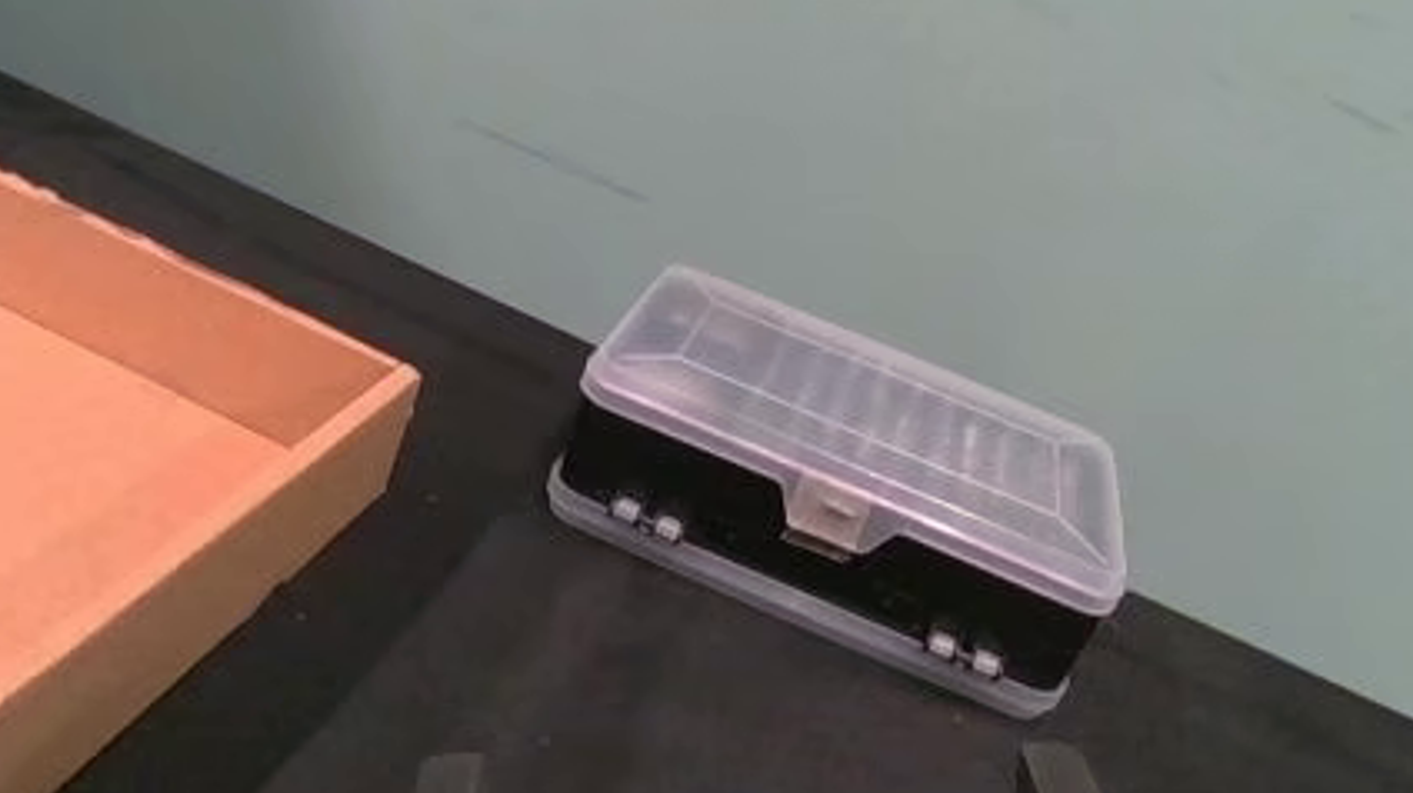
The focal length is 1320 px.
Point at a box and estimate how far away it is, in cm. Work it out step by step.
Position in the image: (784, 461)
Opposite edges: (584, 374), (1117, 602)
Size in pixels = √((1117 − 584)² + (602 − 374)²) = 580 px
True size ≈ 15.1 cm
Distance from the camera = focal length × true size / size in pixels = 1320 × 15.1 / 580 = 34.4 cm
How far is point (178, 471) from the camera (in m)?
0.336
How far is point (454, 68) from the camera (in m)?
0.749
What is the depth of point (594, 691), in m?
0.317
